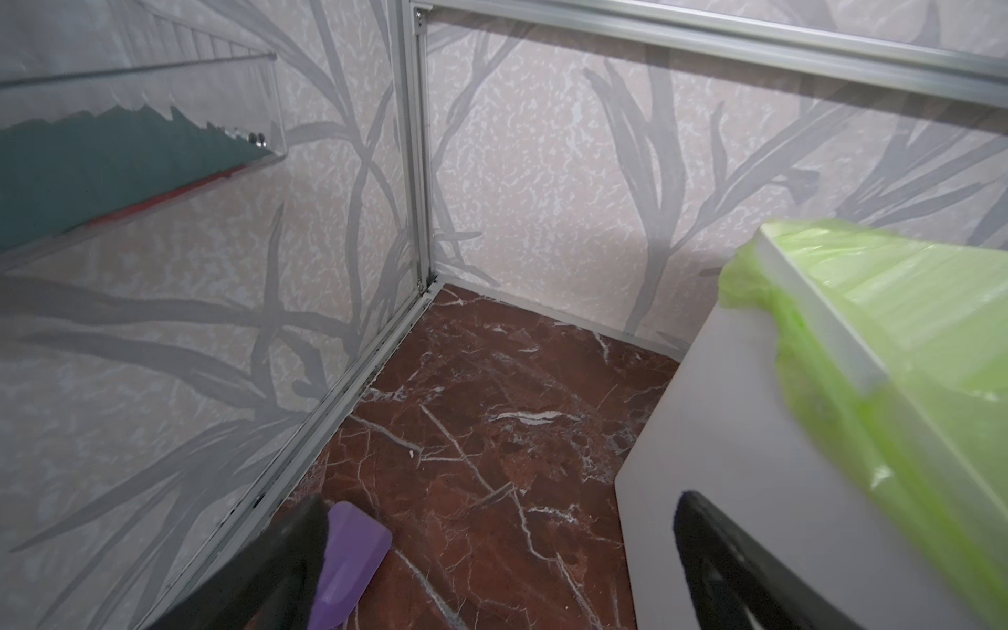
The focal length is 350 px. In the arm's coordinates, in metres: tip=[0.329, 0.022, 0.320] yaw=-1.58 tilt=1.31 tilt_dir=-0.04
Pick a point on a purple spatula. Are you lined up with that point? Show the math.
Purple spatula: pixel (358, 543)
Where the gripper would land, going straight down: below the picture
Error right in the picture ≈ -0.102 m
Error up in the picture ≈ 0.079 m
Picture right, in the arm's axes = (cos(yaw), sin(yaw)) = (cos(-1.58), sin(-1.58)) = (-0.009, -1.000)
Picture up, in the arm's axes = (-sin(yaw), cos(yaw)) = (1.000, -0.009)
Move = error right * picture right + error up * picture up = -0.102 * (-0.009, -1.000) + 0.079 * (1.000, -0.009) = (0.080, 0.101) m
Target = tip + move = (0.329, 0.022) + (0.080, 0.101) = (0.409, 0.123) m
Length of the move = sqrt(0.080^2 + 0.101^2) = 0.129 m
Lined up (within 0.02 m)? 0.129 >= 0.02, so no
